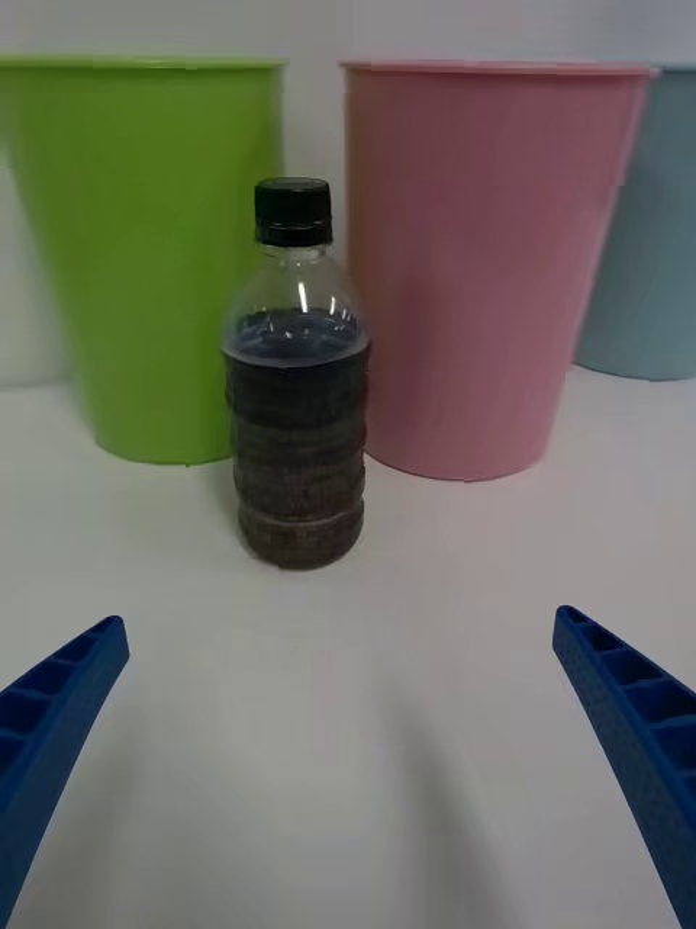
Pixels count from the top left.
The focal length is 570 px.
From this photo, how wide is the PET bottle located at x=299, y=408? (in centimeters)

To grasp the PET bottle located at x=299, y=408, the gripper must open about 6.2 centimeters.

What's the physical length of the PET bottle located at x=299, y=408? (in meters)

Judging from the image, the PET bottle located at x=299, y=408 is about 0.184 meters long.

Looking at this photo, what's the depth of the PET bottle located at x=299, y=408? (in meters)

In this image, the depth of the PET bottle located at x=299, y=408 is roughly 0.245 meters.

